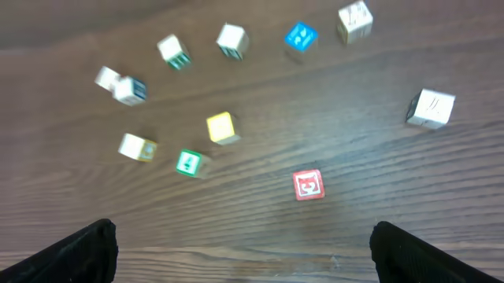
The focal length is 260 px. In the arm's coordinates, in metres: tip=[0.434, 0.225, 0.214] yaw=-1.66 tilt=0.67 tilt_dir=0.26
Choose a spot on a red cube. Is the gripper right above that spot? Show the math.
Red cube: pixel (309, 185)
Going straight down, the gripper lands at: (298, 205)
Error right in the picture: about 0.014 m
Error up in the picture: about 0.023 m
Picture right, in the arm's axes = (cos(yaw), sin(yaw)) = (cos(-1.66), sin(-1.66)) = (-0.089, -0.996)
Picture up, in the arm's axes = (-sin(yaw), cos(yaw)) = (0.996, -0.089)
Move = error right * picture right + error up * picture up = 0.014 * (-0.089, -0.996) + 0.023 * (0.996, -0.089) = (0.022, -0.016) m
New position = tip + move = (0.434, 0.225) + (0.022, -0.016) = (0.456, 0.209) m
Distance to move = sqrt(0.022^2 + (-0.016)^2) = 0.027 m
Lined up (within 0.02 m)? 0.027 >= 0.02, so no
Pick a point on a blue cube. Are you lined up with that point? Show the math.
Blue cube: pixel (300, 35)
Going straight down, the gripper lands at: (298, 205)
Error right in the picture: about 0.010 m
Error up in the picture: about 0.203 m
Picture right, in the arm's axes = (cos(yaw), sin(yaw)) = (cos(-1.66), sin(-1.66)) = (-0.089, -0.996)
Picture up, in the arm's axes = (-sin(yaw), cos(yaw)) = (0.996, -0.089)
Move = error right * picture right + error up * picture up = 0.010 * (-0.089, -0.996) + 0.203 * (0.996, -0.089) = (0.201, -0.028) m
New position = tip + move = (0.434, 0.225) + (0.201, -0.028) = (0.635, 0.197) m
Distance to move = sqrt(0.201^2 + (-0.028)^2) = 0.203 m
Lined up (within 0.02 m)? 0.203 >= 0.02, so no
